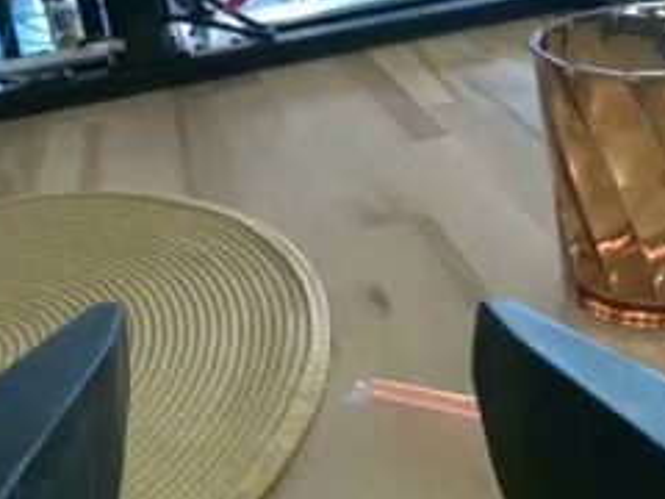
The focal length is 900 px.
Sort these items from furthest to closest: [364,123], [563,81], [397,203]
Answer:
[364,123] > [397,203] > [563,81]

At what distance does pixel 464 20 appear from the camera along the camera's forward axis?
2.492ft

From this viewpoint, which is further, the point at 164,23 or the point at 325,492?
the point at 164,23

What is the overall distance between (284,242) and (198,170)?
0.131 meters

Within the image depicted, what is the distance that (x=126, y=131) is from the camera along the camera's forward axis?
64.9cm

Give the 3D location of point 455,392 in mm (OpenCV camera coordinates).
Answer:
(46, 54, 359)

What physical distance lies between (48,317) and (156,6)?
352 mm

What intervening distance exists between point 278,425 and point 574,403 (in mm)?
263

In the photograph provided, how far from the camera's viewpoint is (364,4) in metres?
0.794

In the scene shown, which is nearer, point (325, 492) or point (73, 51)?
point (325, 492)

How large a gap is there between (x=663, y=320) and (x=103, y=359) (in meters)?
0.330

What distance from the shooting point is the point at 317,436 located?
13.52 inches

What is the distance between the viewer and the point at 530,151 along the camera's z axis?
21.30 inches

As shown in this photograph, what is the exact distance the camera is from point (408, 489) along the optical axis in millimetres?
316

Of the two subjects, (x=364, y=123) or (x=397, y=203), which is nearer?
(x=397, y=203)

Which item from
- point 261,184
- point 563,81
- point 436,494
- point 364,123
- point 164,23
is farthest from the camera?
point 164,23

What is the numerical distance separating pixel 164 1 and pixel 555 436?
26.38 inches

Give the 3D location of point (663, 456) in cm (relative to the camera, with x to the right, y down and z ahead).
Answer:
(2.6, 1.6, 7.7)

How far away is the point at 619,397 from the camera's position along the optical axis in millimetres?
86

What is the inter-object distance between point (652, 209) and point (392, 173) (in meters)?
0.204

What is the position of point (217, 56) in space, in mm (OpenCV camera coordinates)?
(-95, -157, 724)

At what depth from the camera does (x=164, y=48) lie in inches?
28.22

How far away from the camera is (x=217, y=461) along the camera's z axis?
0.332m
